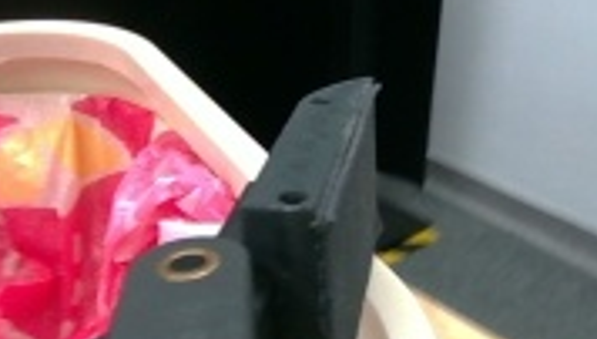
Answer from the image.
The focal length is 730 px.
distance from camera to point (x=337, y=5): 5.2 feet.
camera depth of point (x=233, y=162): 0.5 feet.
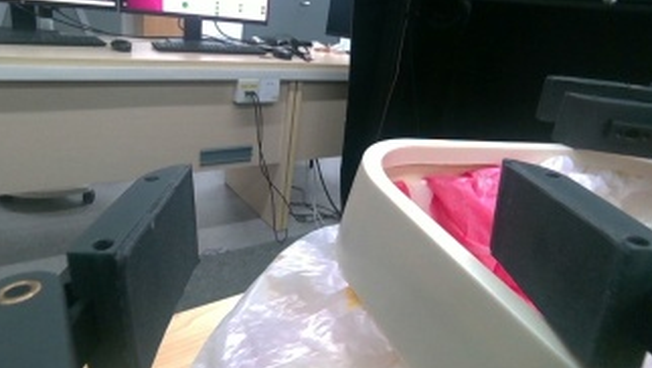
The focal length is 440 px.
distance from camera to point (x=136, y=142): 4.6 feet.
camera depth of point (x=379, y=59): 4.8 feet.
